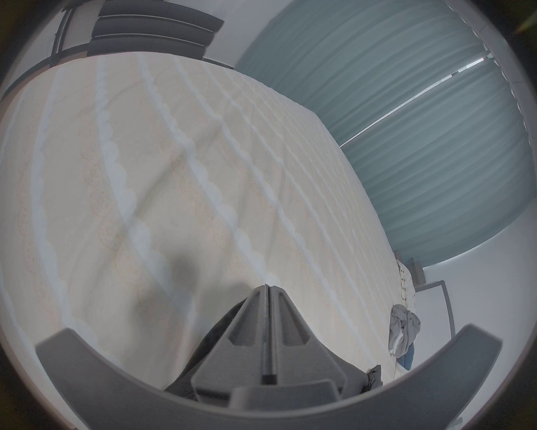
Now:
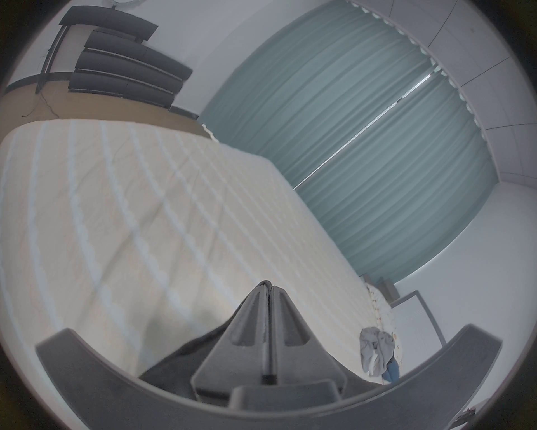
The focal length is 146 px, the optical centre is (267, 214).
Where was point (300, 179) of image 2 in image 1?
[344, 139]
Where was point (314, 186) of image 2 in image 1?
[359, 148]
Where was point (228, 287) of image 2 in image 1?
[300, 235]
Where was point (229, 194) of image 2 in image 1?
[288, 135]
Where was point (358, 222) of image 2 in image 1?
[400, 195]
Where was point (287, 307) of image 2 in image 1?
on the gripper
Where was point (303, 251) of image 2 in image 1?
[355, 211]
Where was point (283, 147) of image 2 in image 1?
[328, 102]
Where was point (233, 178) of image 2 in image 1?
[287, 121]
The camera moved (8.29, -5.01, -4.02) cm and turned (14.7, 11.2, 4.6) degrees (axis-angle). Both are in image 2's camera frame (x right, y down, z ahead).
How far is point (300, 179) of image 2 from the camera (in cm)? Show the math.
In image 1: (344, 139)
Lens distortion: too large to triangulate
Depth ≈ 147.0 cm
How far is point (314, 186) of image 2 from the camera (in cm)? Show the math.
In image 1: (359, 148)
Lens distortion: too large to triangulate
Depth ≈ 143.6 cm
